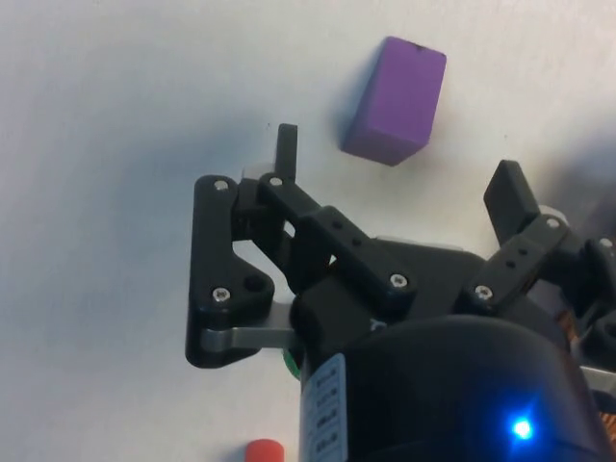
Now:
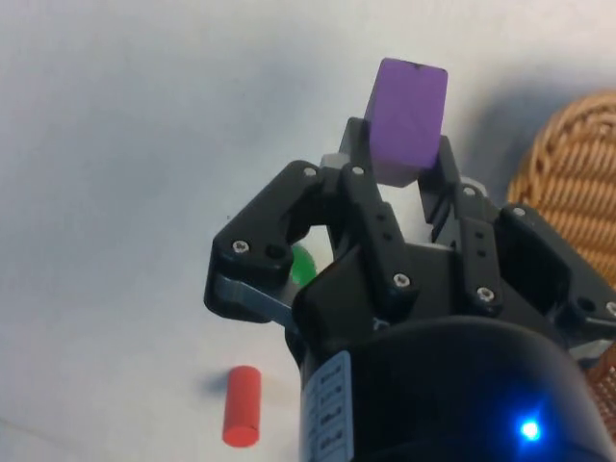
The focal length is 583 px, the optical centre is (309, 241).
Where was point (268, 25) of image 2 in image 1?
[309, 61]
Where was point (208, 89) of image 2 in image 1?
[232, 137]
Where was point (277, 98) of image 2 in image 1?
[317, 147]
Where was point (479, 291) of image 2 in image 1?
moved
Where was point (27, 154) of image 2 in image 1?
[11, 209]
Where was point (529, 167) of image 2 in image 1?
out of view
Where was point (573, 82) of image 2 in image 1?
out of view
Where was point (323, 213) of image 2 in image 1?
moved
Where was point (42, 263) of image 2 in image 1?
[31, 329]
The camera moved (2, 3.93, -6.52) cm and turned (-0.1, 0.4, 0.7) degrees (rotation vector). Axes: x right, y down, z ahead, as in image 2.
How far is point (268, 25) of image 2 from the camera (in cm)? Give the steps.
Same point in image 1: (309, 61)
Lens distortion: small
Without the rotation = (309, 61) rotated by (0.1, -0.4, -0.7) degrees = (303, 60)
Disparity in x = 303 − 268 = 35 px
Pixels from centre = 303 − 309 = -6 px
Depth = (focal length × move right − pixels from centre × move ahead) ÷ disparity = (583 × 2 − (-6) × (-6.52)) ÷ 35 = (1166 − 39.12) ÷ 35 = 1126.88 ÷ 35 = 32.2 cm
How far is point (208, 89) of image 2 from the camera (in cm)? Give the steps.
Same point in image 1: (232, 137)
Lens distortion: small
Without the rotation = (232, 137) rotated by (0.1, -0.4, -0.7) degrees = (227, 137)
Disparity in y = 137 − 89 = 48 px
Pixels from centre = 137 − 241 = -104 px
Depth = (focal length × move down − pixels from centre × move ahead) ÷ disparity = (583 × 3.93 − (-104) × (-6.52)) ÷ 48 = (2291.19 − 678.08) ÷ 48 = 1613.11 ÷ 48 = 33.6 cm
